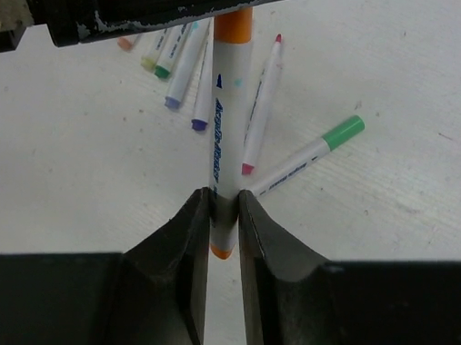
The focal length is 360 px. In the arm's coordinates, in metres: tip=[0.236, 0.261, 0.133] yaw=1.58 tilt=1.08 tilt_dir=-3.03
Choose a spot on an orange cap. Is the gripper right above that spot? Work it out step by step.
Orange cap: at (232, 25)
Spot straight below the gripper: (223, 185)
Offset right in the picture: about 0.013 m
Offset up in the picture: about 0.045 m
Picture right, in the arm's axes = (cos(yaw), sin(yaw)) = (cos(1.58), sin(1.58)) = (-0.009, 1.000)
Picture up, in the arm's axes = (-sin(yaw), cos(yaw)) = (-1.000, -0.009)
Move = offset right * picture right + offset up * picture up = 0.013 * (-0.009, 1.000) + 0.045 * (-1.000, -0.009) = (-0.045, 0.013) m
Target = tip + move = (0.236, 0.261) + (-0.045, 0.013) = (0.191, 0.274) m
Distance to move = sqrt((-0.045)^2 + 0.013^2) = 0.047 m
Lined up (within 0.02 m)? 0.047 >= 0.02, so no
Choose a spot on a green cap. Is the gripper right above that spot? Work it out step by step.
Green cap: at (351, 127)
Spot straight below the gripper: (223, 185)
Offset right in the picture: about 0.070 m
Offset up in the picture: about 0.048 m
Picture right, in the arm's axes = (cos(yaw), sin(yaw)) = (cos(1.58), sin(1.58)) = (-0.009, 1.000)
Picture up, in the arm's axes = (-sin(yaw), cos(yaw)) = (-1.000, -0.009)
Move = offset right * picture right + offset up * picture up = 0.070 * (-0.009, 1.000) + 0.048 * (-1.000, -0.009) = (-0.049, 0.070) m
Target = tip + move = (0.236, 0.261) + (-0.049, 0.070) = (0.187, 0.331) m
Distance to move = sqrt((-0.049)^2 + 0.070^2) = 0.085 m
Lined up (within 0.02 m)? 0.085 >= 0.02, so no
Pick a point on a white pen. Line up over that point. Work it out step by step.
White pen: at (272, 69)
Spot straight below the gripper: (223, 185)
Offset right in the picture: about 0.015 m
Offset up in the picture: about 0.097 m
Picture right, in the arm's axes = (cos(yaw), sin(yaw)) = (cos(1.58), sin(1.58)) = (-0.009, 1.000)
Picture up, in the arm's axes = (-sin(yaw), cos(yaw)) = (-1.000, -0.009)
Move = offset right * picture right + offset up * picture up = 0.015 * (-0.009, 1.000) + 0.097 * (-1.000, -0.009) = (-0.097, 0.014) m
Target = tip + move = (0.236, 0.261) + (-0.097, 0.014) = (0.139, 0.275) m
Distance to move = sqrt((-0.097)^2 + 0.014^2) = 0.098 m
Lined up before the move (within 0.02 m)? 0.098 >= 0.02, so no
